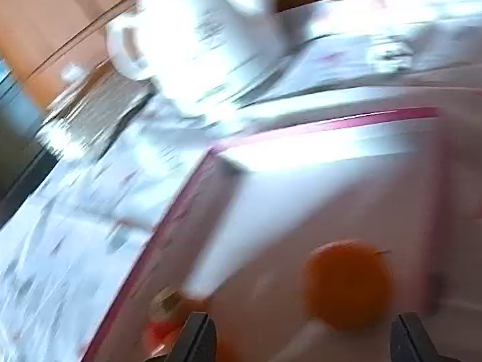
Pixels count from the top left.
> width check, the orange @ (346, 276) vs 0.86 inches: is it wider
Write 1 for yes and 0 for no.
1
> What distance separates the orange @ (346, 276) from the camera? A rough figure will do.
7 inches from the camera.
